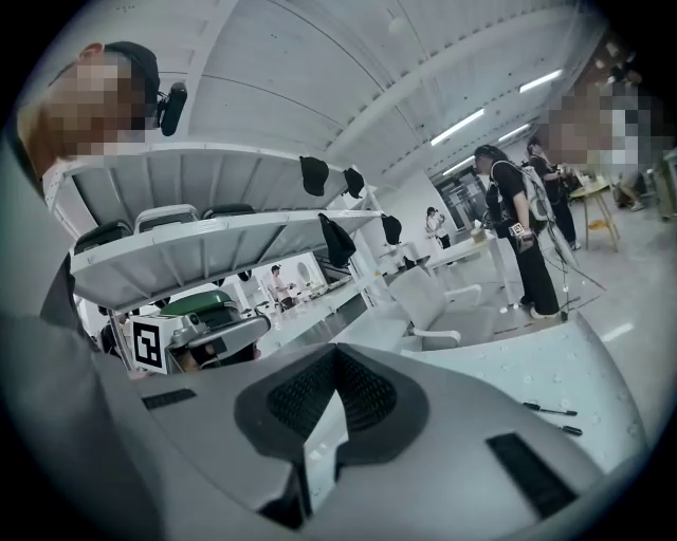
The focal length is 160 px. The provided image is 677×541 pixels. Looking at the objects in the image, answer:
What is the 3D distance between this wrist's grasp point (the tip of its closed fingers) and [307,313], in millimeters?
492

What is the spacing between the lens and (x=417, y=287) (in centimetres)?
111.5

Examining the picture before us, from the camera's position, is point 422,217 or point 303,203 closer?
point 303,203

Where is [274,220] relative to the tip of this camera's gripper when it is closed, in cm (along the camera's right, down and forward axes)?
(-25.2, -24.0, 49.6)

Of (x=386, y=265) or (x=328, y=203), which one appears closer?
(x=386, y=265)

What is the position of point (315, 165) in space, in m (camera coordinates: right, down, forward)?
(-0.130, -0.567, 0.799)

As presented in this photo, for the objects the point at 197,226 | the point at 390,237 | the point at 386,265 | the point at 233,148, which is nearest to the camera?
the point at 197,226

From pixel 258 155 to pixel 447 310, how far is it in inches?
66.64

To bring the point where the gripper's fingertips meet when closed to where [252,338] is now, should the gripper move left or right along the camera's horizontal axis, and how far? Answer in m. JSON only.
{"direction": "left", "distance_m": 0.101}

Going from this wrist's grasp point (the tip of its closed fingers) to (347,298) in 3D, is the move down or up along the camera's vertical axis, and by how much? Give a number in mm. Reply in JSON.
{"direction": "down", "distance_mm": 92}

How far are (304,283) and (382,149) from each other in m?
3.552

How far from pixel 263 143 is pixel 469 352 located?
2.531 metres

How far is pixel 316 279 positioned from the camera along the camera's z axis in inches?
152.45

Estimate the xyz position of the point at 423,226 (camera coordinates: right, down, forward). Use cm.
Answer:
(255.0, -120.9, 440.3)

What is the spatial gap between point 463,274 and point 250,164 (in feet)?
12.233

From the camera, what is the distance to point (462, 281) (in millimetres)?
2522

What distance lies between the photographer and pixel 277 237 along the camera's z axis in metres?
0.806

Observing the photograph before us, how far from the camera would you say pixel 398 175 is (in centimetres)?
392.8

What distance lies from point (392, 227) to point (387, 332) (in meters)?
0.844

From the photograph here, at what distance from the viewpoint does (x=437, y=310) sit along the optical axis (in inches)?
42.49

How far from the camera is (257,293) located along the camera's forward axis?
538.7cm

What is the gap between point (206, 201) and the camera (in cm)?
78.4

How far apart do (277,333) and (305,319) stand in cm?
11.1

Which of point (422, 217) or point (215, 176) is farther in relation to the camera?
point (422, 217)

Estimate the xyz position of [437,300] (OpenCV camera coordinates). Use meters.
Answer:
(0.753, 0.260, 1.095)

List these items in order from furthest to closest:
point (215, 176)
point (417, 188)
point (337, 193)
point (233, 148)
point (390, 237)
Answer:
point (417, 188) > point (337, 193) > point (390, 237) > point (215, 176) > point (233, 148)

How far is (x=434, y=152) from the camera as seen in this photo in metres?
3.393
